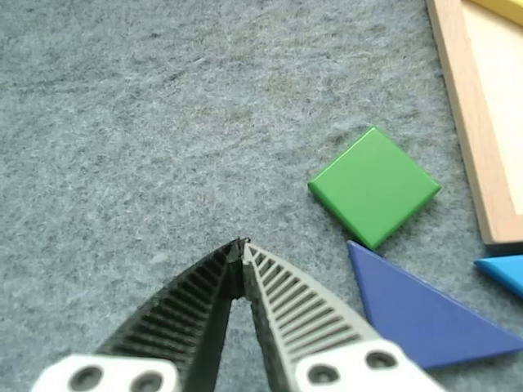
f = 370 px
In reality, the green square near column 375, row 186 is 35 millimetres wide.
The distance between the lens and the dark blue triangle near column 417, row 315 is 124 millimetres.
